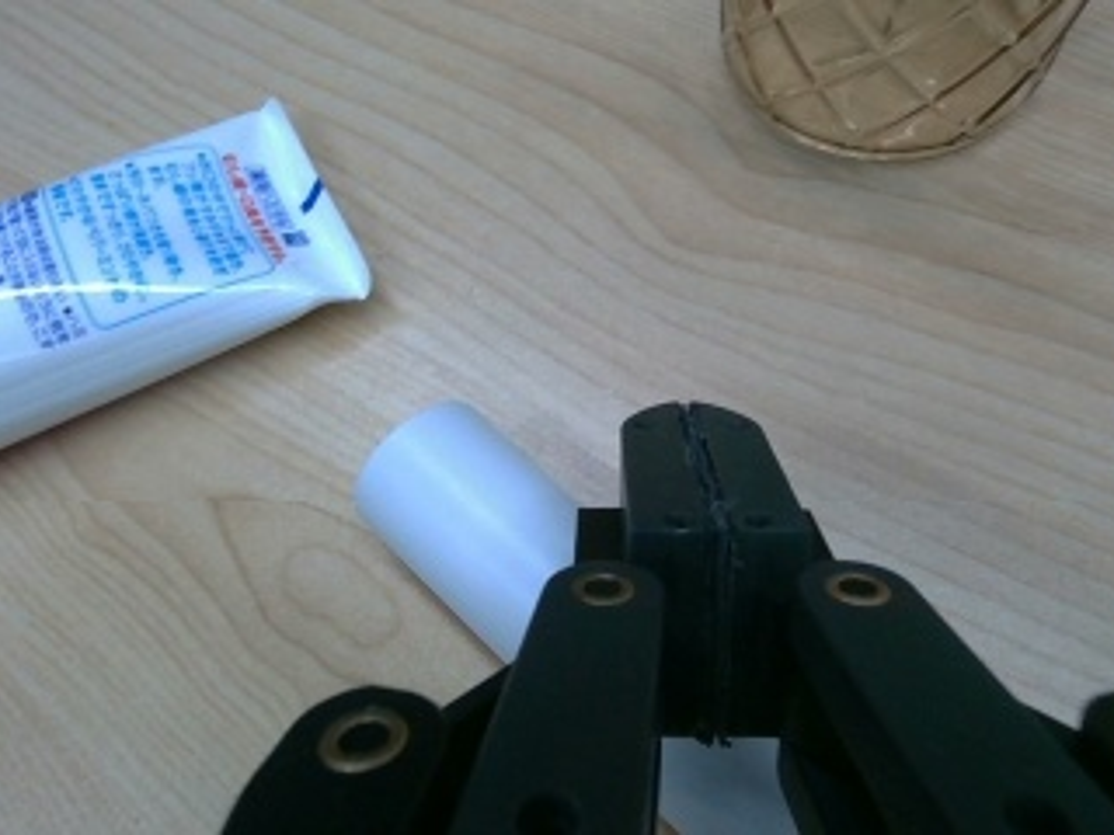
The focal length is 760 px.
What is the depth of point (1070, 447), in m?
0.130
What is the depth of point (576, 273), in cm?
15.4
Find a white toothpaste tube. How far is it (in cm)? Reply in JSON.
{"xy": [81, 287], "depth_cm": 13.4}
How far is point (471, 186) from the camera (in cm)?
16.6
